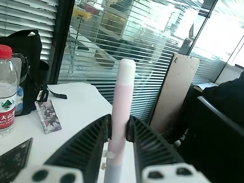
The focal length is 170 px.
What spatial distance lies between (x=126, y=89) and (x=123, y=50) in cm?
86.8

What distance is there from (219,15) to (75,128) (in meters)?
1.289

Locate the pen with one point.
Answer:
(124, 92)

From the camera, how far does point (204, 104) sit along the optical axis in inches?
26.65

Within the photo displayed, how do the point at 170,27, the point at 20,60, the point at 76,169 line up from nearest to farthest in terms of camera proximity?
the point at 76,169, the point at 20,60, the point at 170,27

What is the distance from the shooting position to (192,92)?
151.7 cm

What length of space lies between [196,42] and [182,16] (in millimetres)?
264

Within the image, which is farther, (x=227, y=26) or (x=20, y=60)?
(x=227, y=26)

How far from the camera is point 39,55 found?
495mm

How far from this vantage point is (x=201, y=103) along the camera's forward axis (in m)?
0.689

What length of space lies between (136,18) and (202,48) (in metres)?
0.723

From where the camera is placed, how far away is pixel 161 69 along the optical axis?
1233mm

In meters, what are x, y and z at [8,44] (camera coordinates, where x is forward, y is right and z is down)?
(0.421, -0.273, -0.114)

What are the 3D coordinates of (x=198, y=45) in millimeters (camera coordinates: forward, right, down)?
(1292, 573, -342)

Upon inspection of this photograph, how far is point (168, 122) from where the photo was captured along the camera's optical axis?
4.691ft

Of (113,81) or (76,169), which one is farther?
(113,81)

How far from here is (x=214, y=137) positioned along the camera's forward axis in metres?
0.675

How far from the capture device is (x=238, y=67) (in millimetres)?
1686
